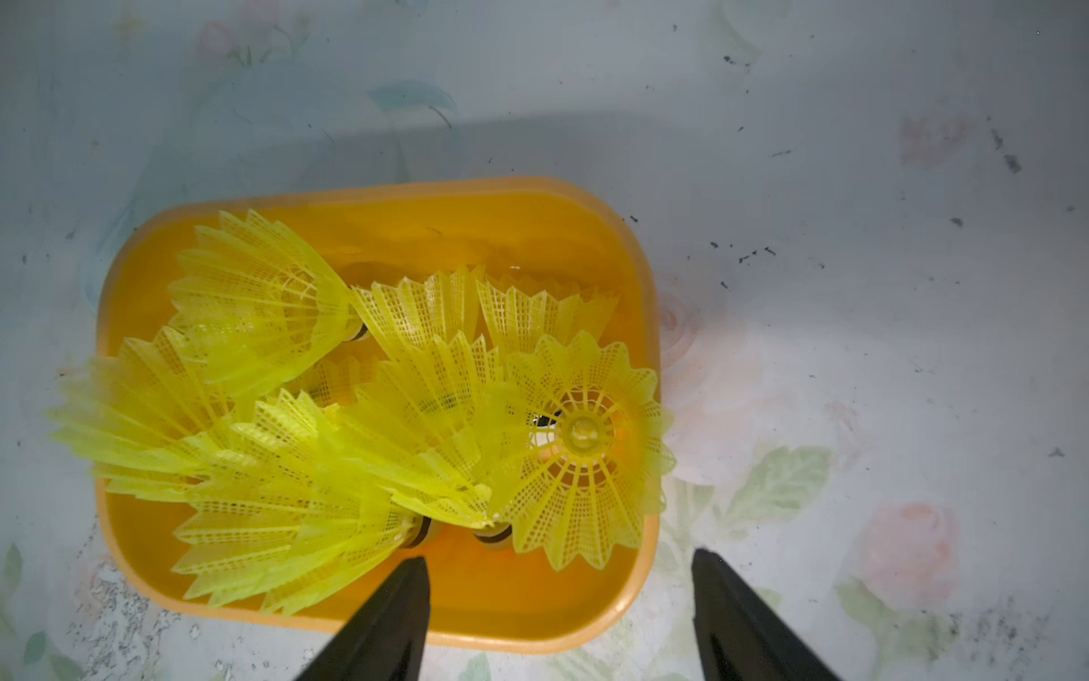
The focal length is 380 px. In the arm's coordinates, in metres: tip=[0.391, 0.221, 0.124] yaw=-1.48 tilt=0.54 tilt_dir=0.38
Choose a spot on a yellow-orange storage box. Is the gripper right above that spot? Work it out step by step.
Yellow-orange storage box: at (413, 206)
Where the gripper would land: (585, 465)
Offset right in the picture: about -0.065 m
Offset up in the picture: about 0.109 m
Picture right, in the arm's axes = (cos(yaw), sin(yaw)) = (cos(-1.48), sin(-1.48)) = (0.091, -0.996)
Picture up, in the arm's axes = (-sin(yaw), cos(yaw)) = (0.996, 0.091)
Move = offset right * picture right + offset up * picture up = -0.065 * (0.091, -0.996) + 0.109 * (0.996, 0.091) = (0.103, 0.075) m
Target = tip + move = (0.391, 0.221) + (0.103, 0.075) = (0.494, 0.296) m
Length of the move = sqrt(0.103^2 + 0.075^2) = 0.127 m
Lined up (within 0.02 m)? 0.127 >= 0.02, so no
